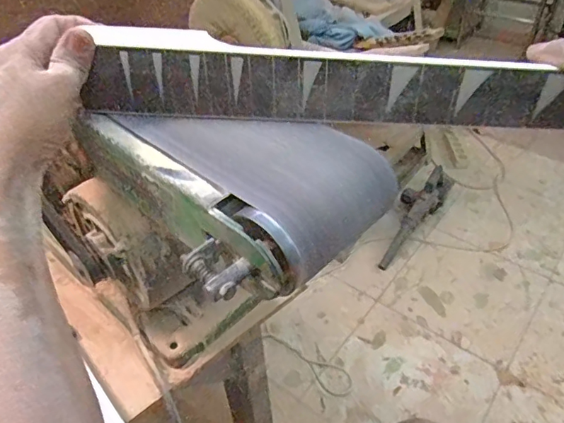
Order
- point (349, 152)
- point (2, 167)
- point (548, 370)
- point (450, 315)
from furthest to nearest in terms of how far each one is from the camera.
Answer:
point (450, 315)
point (548, 370)
point (349, 152)
point (2, 167)

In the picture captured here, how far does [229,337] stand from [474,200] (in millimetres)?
1420

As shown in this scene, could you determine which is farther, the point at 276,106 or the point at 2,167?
the point at 276,106

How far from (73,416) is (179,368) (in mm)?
286

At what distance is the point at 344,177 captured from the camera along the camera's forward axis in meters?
0.314

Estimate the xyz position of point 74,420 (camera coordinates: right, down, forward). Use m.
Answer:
(-0.098, 0.099, 0.224)

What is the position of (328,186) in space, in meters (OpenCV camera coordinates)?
(0.031, -0.016, 0.306)

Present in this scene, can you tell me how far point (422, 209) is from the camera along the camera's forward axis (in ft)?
5.373

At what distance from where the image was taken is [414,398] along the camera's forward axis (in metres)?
1.183

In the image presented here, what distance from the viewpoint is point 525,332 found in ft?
4.312

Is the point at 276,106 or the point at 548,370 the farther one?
the point at 548,370

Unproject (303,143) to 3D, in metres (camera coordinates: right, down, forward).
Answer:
(0.016, -0.049, 0.342)

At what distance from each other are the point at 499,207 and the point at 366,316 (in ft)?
2.272

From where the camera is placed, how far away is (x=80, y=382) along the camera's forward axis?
25.0 centimetres

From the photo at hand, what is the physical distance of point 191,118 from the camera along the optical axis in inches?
14.45

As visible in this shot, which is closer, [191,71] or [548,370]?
[191,71]

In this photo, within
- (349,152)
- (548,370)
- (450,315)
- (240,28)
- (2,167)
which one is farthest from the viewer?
(450,315)

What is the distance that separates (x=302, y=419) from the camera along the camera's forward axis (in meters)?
1.167

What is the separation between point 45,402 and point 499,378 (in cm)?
125.7

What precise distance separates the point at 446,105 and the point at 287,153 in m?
0.118

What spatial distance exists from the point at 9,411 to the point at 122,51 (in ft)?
0.796

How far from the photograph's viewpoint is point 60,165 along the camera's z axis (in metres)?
0.495

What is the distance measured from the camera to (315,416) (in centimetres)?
117.4
